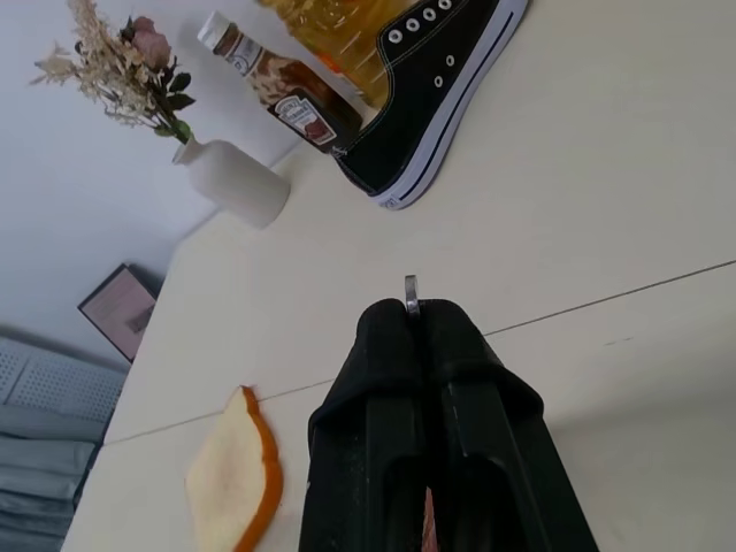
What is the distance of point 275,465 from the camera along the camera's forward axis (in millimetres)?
363

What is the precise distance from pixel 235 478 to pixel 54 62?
1.472 feet

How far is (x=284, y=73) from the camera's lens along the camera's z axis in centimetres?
49.1

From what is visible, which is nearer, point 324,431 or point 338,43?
point 324,431

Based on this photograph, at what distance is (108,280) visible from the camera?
110.5cm

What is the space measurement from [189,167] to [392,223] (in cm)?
30.9

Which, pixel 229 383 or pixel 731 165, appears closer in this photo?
pixel 731 165

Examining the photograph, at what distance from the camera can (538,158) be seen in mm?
321

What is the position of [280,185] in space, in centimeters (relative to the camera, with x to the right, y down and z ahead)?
(-11.2, -12.4, 61.7)

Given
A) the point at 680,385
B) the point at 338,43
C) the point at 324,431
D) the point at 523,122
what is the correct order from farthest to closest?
the point at 338,43, the point at 523,122, the point at 680,385, the point at 324,431

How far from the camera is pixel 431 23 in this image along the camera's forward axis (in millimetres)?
385

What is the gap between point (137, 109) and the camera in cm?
52.3

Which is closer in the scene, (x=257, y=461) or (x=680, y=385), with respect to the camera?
(x=680, y=385)

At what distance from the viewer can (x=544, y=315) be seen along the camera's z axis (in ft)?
0.845

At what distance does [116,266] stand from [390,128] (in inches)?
36.53

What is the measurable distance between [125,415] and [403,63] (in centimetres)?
66.5

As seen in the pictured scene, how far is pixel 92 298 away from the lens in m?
1.172

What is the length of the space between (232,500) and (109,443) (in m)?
0.470

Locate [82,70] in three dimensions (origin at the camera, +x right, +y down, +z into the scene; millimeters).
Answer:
(-297, -219, 475)

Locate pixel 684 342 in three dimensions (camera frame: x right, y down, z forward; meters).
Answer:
(0.145, 0.029, 0.201)

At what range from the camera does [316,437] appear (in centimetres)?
6.5

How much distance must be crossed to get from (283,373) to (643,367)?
30.8 cm

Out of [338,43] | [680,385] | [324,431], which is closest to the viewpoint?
[324,431]
